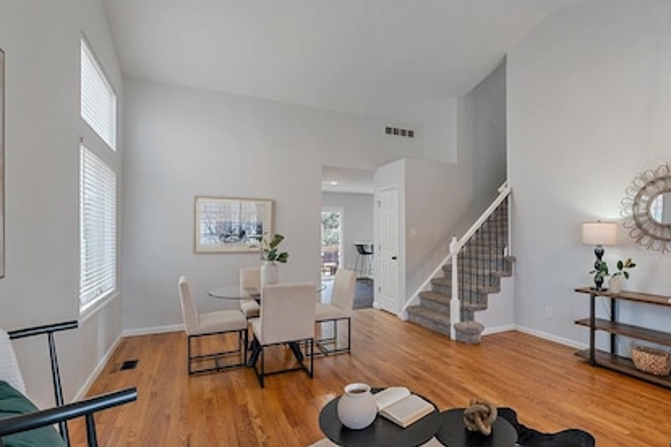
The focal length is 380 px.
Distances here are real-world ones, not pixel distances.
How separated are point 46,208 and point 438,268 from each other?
14.8 ft

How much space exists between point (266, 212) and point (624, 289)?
465cm

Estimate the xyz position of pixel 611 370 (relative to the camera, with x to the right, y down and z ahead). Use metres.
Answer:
(2.68, 1.42, 3.28)

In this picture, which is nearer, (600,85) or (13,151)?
(13,151)

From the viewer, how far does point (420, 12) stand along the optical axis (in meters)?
4.42

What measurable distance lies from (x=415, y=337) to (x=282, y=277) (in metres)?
2.24

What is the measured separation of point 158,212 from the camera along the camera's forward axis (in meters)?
5.42

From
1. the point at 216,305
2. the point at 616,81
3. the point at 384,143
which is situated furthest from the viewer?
the point at 384,143

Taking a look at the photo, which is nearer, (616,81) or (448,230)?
(616,81)

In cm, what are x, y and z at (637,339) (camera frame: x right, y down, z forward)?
(283, 108, 314)

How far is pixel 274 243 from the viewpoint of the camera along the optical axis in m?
4.20

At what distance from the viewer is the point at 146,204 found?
5.38m

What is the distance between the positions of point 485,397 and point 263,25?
173 inches

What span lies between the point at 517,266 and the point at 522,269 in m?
0.10

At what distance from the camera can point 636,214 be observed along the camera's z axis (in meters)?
3.44

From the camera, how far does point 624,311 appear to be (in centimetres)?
352

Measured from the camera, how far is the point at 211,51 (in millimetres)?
4876

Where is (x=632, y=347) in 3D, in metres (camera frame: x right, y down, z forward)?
(2.88, 1.20, 3.26)

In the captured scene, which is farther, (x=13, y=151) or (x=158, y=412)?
(x=158, y=412)

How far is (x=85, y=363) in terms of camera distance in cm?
347

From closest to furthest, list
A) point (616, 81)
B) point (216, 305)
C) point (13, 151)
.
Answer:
1. point (13, 151)
2. point (616, 81)
3. point (216, 305)

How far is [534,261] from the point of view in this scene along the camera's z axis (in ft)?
15.1

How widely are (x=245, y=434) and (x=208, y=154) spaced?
13.0 ft
